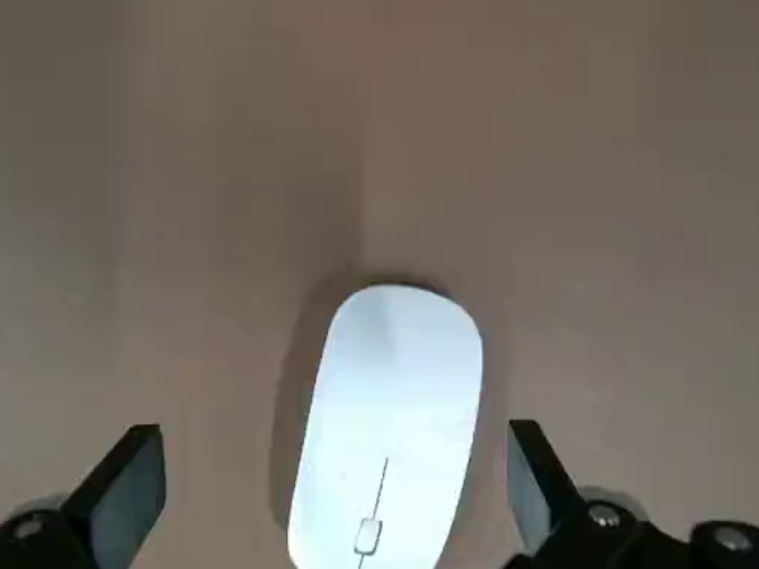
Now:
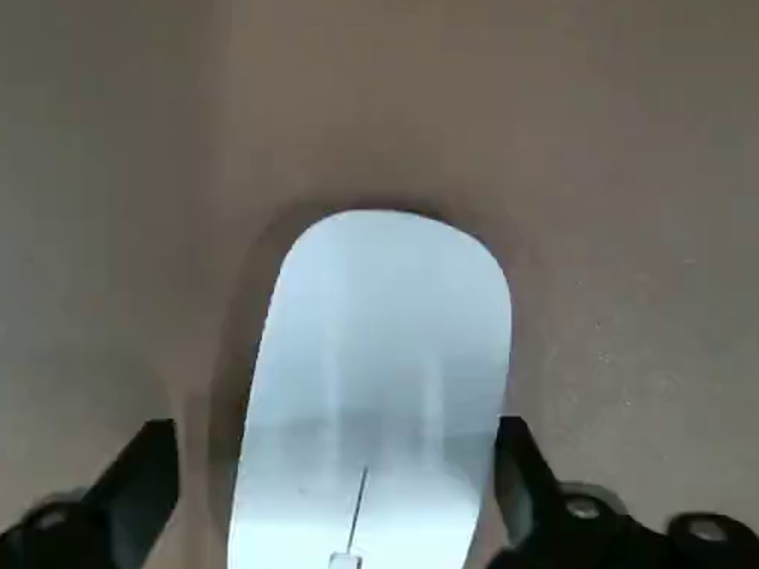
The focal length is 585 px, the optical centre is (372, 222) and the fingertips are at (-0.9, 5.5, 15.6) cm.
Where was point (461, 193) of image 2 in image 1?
[457, 272]
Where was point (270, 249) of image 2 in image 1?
[318, 309]
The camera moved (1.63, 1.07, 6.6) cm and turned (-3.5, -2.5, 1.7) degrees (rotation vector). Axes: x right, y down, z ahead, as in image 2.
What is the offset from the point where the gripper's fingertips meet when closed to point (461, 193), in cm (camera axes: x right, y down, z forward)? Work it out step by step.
Same point in image 1: (457, 272)
Lens distortion: small
Corrected for the turn = (457, 272) rotated by (3.5, 2.5, -1.7) degrees = (484, 233)
Shift in y = 233 - 193 = 40 px
Pixels from centre = 233 - 222 = 11 px
Depth = (focal length · move down - pixels from centre · move ahead) / shift = (585 · 1.07 - 11 · 6.6) / 40 = (625.95 - 72.6) / 40 = 553.35 / 40 = 13.8 cm
Right of the camera = (x - centre x) · depth / focal length = (461 - 372) · 13.8 / 585 = 2.1 cm
Down from the camera = (y - centre y) · depth / focal length = (193 - 222) · 13.8 / 585 = -0.7 cm
Offset = (right, down, depth) - fingertips = (2.1, -0.7, 13.8) - (-0.9, 5.5, 15.6) = (3.0, -6.2, -1.8) cm
Between the fingers? no
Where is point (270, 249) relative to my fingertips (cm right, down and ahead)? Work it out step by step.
Same point in image 1: (318, 309)
Lens distortion: small
Corrected for the turn = (318, 309) rotated by (3.5, 2.5, -1.7) degrees = (346, 274)
Shift in x = 346 - 270 = 76 px
Pixels from centre = 346 - 372 = -26 px
Depth = (focal length · move right - pixels from centre · move ahead) / shift = (585 · 1.63 - (-26) · 6.6) / 76 = (953.55 - (-171.6)) / 76 = 1125.15 / 76 = 14.8 cm
Right of the camera = (x - centre x) · depth / focal length = (270 - 372) · 14.8 / 585 = -2.6 cm
Down from the camera = (y - centre y) · depth / focal length = (249 - 222) · 14.8 / 585 = 0.7 cm
Offset = (right, down, depth) - fingertips = (-2.6, 0.7, 14.8) - (-0.9, 5.5, 15.6) = (-1.7, -4.8, -0.8) cm
Between the fingers? no
